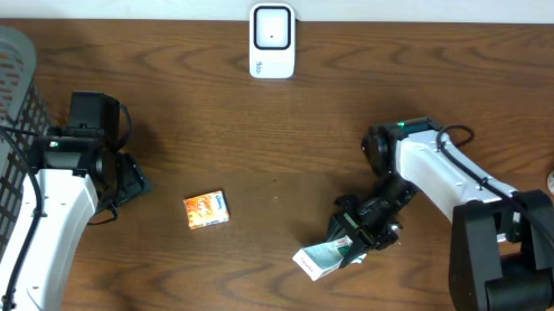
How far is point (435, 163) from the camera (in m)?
0.594
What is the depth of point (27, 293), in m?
0.439
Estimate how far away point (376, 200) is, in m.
0.758
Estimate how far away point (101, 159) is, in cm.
55.7
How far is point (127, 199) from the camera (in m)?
0.728
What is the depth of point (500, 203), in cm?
51.0
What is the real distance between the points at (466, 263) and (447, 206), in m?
0.087
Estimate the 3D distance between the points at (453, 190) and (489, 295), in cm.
11.6
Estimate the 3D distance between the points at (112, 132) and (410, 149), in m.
0.373
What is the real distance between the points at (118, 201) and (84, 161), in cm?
19.5
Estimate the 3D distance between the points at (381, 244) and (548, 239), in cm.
28.7
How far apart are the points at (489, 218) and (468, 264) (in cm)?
4.9
